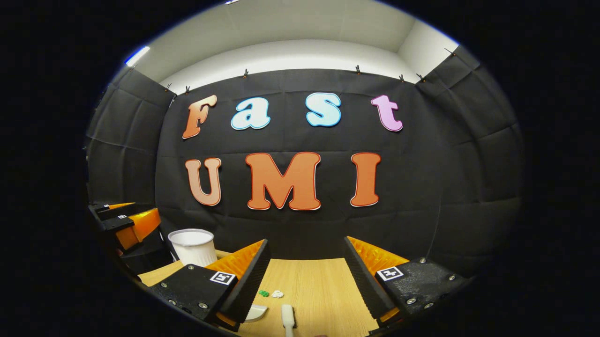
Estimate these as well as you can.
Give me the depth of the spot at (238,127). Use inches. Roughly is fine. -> 29in, roughly.
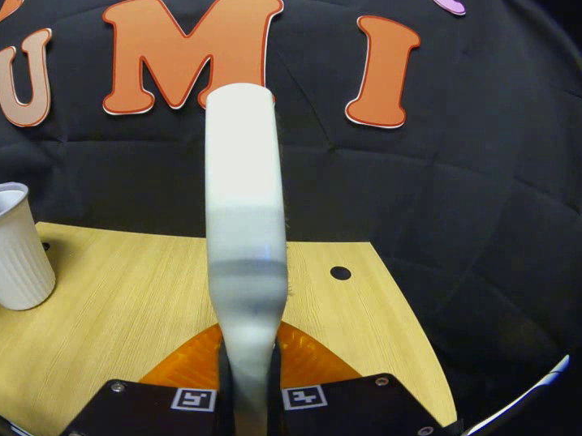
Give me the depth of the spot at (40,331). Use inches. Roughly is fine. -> 9in, roughly.
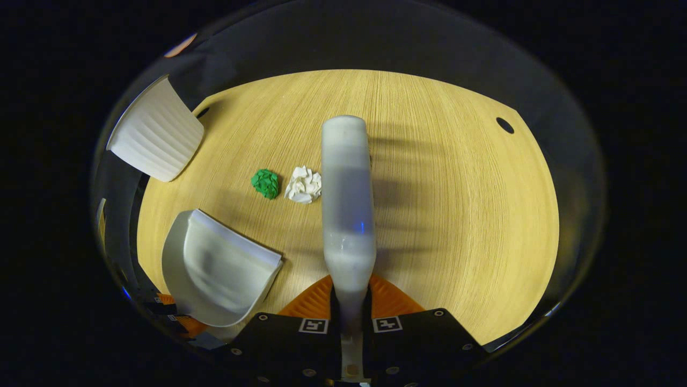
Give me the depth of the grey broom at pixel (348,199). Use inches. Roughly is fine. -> 4in, roughly.
